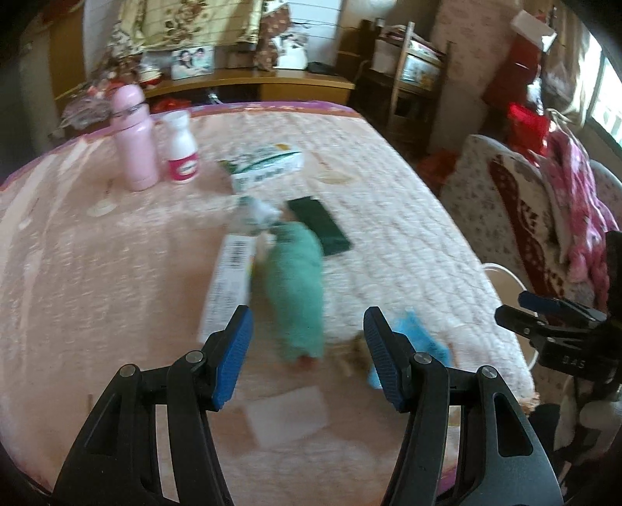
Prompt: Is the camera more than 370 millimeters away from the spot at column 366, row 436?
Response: Nope.

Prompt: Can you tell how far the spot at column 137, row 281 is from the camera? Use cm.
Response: 21.6 centimeters.

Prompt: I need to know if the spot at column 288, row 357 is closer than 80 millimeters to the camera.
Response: Nope.

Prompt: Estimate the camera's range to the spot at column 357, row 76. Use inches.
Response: 51.9 inches.

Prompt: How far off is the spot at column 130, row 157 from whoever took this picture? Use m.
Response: 0.252 meters.

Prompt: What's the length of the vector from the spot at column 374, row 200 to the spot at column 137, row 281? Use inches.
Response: 13.5 inches.

